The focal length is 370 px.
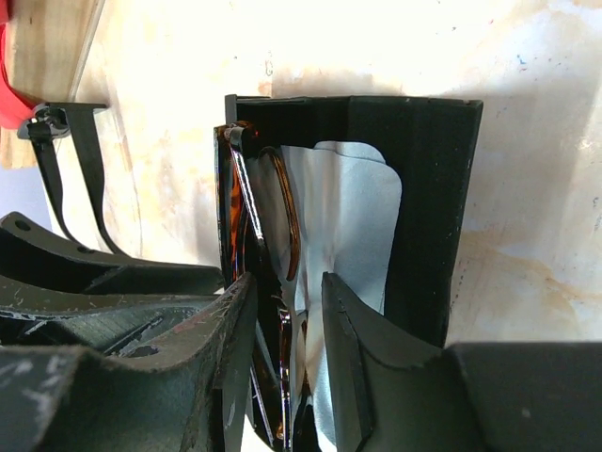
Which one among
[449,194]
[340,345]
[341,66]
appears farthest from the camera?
[341,66]

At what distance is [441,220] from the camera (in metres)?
0.120

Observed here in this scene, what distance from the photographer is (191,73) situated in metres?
0.208

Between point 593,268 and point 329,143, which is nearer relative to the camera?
point 593,268

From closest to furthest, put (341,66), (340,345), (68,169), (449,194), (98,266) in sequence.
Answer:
(340,345) → (449,194) → (341,66) → (98,266) → (68,169)

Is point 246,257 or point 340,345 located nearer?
point 340,345

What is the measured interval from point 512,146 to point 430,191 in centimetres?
2.7

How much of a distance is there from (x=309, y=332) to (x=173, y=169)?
0.150 metres

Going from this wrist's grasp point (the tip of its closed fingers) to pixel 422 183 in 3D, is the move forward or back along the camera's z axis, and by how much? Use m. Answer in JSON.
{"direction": "back", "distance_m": 0.028}

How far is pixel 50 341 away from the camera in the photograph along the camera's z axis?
171 mm

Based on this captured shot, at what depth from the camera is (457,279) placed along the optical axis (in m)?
0.126

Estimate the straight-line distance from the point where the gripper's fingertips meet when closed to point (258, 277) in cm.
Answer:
1.4

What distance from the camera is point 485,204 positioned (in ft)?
0.372

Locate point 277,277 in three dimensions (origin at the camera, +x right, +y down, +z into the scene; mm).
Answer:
(-9, 19, 150)

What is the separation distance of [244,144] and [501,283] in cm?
9.7

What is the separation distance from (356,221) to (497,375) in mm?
105

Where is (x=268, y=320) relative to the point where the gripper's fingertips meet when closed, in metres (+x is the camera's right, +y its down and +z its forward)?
(-0.010, 0.018, 0.007)

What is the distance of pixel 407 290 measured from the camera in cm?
13.4

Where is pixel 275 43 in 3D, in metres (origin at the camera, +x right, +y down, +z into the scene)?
(-0.011, -0.080, 0.158)

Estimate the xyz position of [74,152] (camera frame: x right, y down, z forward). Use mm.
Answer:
(-243, -83, 393)

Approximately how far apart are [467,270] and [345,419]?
66 millimetres

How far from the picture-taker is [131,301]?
182mm

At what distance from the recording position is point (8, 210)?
54.5 cm

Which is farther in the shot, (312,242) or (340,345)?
(312,242)

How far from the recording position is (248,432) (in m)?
0.261

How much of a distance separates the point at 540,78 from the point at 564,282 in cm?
5.6

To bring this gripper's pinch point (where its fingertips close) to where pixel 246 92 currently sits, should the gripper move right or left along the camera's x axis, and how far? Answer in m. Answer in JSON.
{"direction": "left", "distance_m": 0.022}
